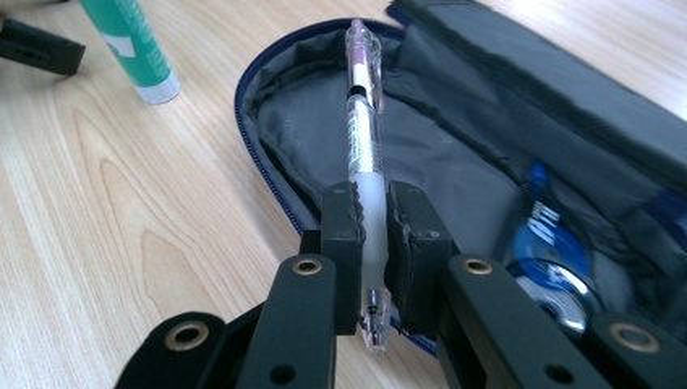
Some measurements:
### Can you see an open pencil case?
yes

